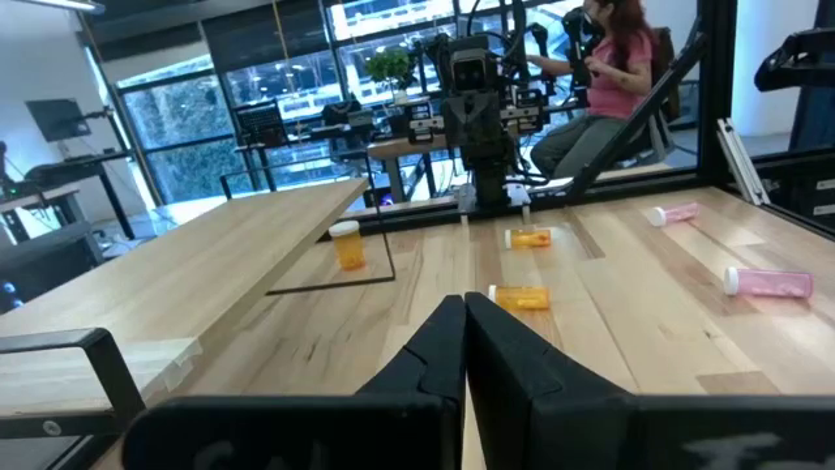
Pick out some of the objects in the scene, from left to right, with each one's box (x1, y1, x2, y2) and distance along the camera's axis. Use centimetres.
- wooden board: [0, 179, 367, 363], 28.3 cm
- black metal handle: [0, 328, 145, 439], 15.7 cm
- wooden board: [0, 338, 202, 416], 19.3 cm
- black monitor: [26, 99, 91, 142], 345.4 cm
- black standing desk: [26, 153, 134, 240], 351.9 cm
- wooden board: [183, 188, 835, 394], 43.2 cm
- black monitor: [234, 99, 288, 149], 424.5 cm
- black office chair: [322, 94, 373, 176], 445.0 cm
- pink bottle: [648, 202, 699, 227], 58.6 cm
- pink bottle: [724, 268, 813, 298], 40.0 cm

